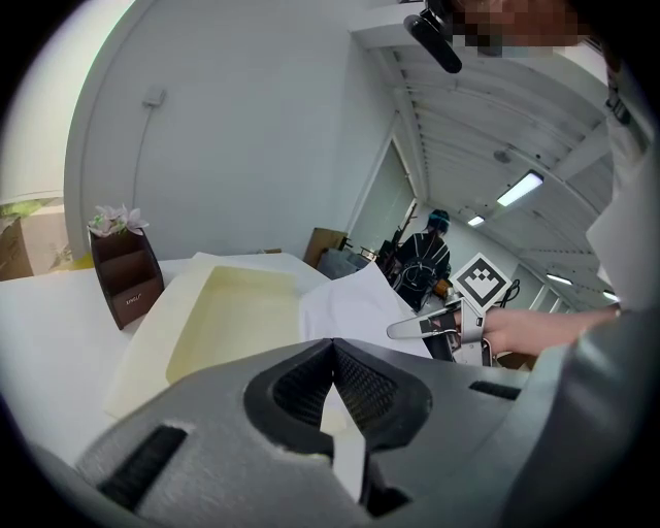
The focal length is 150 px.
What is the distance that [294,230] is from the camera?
1.33m

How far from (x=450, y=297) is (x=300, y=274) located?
41.5 cm

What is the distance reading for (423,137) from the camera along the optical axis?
200.9 centimetres

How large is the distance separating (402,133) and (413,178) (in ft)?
5.97

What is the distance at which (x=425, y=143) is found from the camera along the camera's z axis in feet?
7.05

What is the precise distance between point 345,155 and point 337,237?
938mm

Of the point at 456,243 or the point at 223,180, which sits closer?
the point at 223,180

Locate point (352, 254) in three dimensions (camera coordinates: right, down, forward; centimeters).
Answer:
(26.5, -12.7, 203.5)

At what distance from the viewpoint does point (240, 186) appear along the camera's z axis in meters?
0.78

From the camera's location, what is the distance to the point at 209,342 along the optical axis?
0.19 meters

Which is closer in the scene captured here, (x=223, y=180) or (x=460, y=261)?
(x=223, y=180)

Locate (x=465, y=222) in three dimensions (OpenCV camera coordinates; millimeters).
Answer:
(4339, -1355, 4068)

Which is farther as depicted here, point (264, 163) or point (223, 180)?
point (264, 163)

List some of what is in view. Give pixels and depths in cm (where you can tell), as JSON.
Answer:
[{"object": "tray", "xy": [222, 310], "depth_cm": 24.5}, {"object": "organizer", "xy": [125, 273]}, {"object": "person", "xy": [423, 259]}, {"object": "sheet", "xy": [356, 310]}]

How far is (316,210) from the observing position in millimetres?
1409

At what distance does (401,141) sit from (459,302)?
9.561 ft

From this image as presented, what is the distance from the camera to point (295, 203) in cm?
117.7

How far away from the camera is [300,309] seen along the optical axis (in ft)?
1.14
